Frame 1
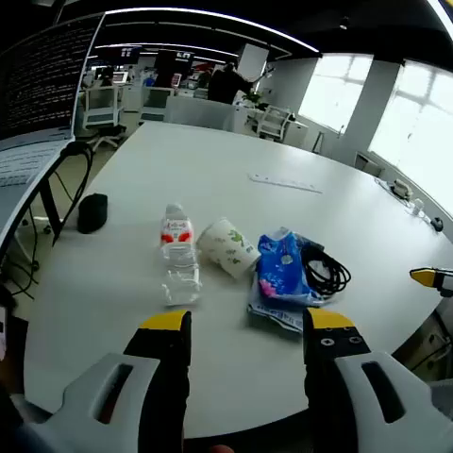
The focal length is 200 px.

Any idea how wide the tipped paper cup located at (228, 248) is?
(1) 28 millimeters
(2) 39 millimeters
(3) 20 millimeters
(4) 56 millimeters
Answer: 4
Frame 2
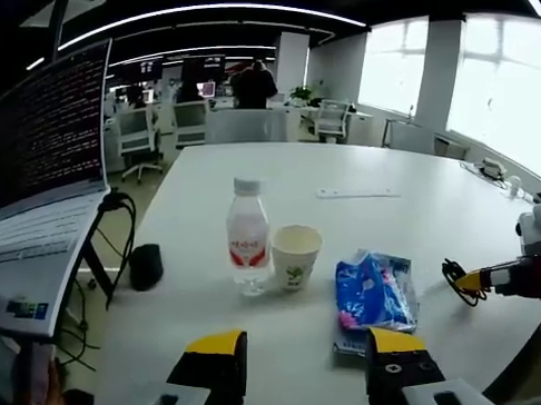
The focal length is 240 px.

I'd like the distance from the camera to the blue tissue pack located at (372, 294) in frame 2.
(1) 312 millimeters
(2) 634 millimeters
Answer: 1
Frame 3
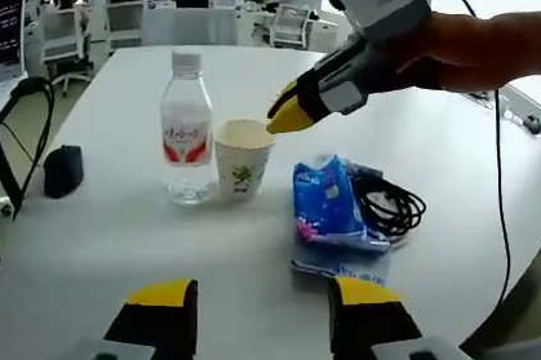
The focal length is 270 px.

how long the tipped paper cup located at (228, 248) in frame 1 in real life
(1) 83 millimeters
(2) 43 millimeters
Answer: 1
